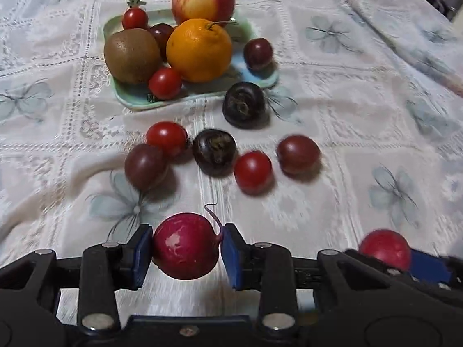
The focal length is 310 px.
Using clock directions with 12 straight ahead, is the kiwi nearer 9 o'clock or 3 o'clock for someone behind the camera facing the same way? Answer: 9 o'clock
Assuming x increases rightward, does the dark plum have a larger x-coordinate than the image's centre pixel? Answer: no
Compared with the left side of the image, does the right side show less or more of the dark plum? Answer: less
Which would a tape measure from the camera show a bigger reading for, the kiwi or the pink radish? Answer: the kiwi
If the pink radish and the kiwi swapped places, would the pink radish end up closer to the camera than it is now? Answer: no
